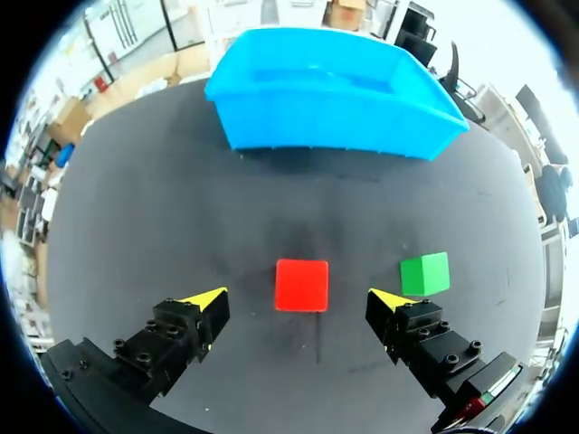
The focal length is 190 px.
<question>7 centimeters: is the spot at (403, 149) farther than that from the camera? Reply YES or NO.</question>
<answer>YES</answer>
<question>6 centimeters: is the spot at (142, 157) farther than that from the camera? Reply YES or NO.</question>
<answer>YES</answer>
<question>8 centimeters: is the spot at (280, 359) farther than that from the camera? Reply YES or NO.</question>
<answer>YES</answer>
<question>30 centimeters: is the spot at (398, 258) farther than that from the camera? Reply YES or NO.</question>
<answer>NO</answer>
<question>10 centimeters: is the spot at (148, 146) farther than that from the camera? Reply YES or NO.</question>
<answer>YES</answer>
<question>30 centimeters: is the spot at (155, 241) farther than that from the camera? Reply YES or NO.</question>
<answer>NO</answer>
